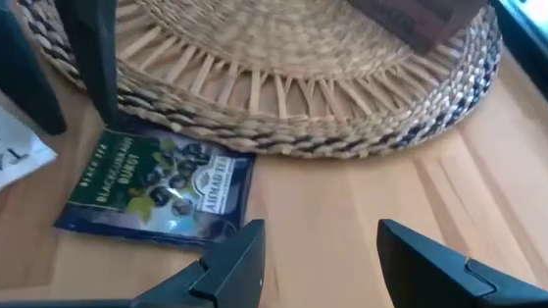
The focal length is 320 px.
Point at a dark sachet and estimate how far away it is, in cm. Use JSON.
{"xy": [161, 191], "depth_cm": 14.5}
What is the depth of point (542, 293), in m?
0.061
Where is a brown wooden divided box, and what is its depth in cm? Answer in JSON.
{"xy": [424, 21], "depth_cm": 22.3}
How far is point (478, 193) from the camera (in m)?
0.184
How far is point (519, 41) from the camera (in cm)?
26.8
